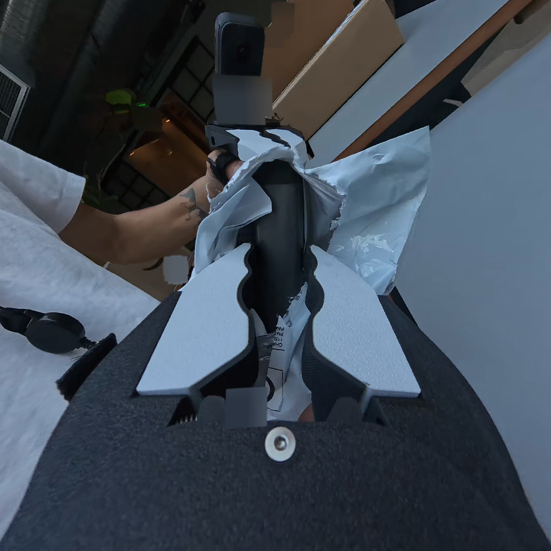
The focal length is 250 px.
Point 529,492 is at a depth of 19.7cm.
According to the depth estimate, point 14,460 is 17.2cm from the camera.
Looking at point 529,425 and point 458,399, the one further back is point 529,425.
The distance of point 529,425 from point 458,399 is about 25.3cm.
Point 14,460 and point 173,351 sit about 19.4cm from each other.
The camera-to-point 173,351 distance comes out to 7.2cm.
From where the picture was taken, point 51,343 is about 21.7cm away.
